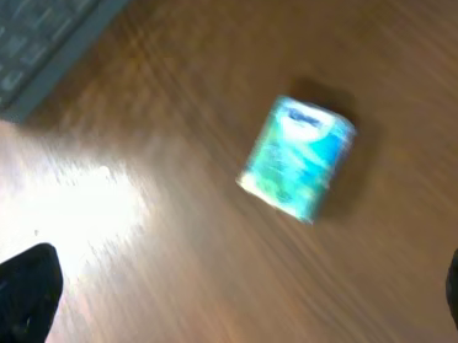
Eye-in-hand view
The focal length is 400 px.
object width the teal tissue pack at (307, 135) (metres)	0.058
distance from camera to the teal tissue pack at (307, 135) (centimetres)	27.9
